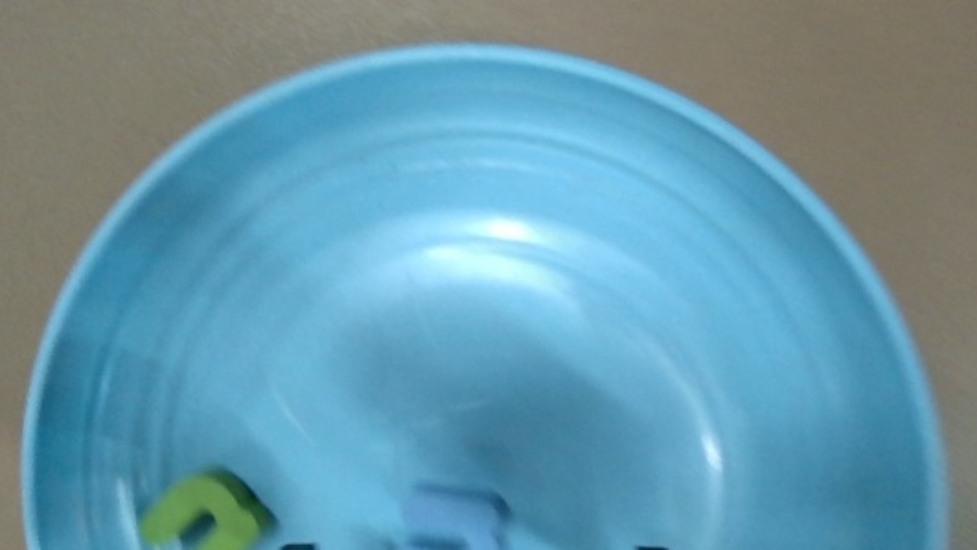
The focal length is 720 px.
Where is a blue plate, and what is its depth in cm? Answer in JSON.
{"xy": [506, 273], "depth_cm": 16.5}
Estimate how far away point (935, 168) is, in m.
0.160
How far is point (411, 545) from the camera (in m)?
0.173
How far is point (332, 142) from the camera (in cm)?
15.4
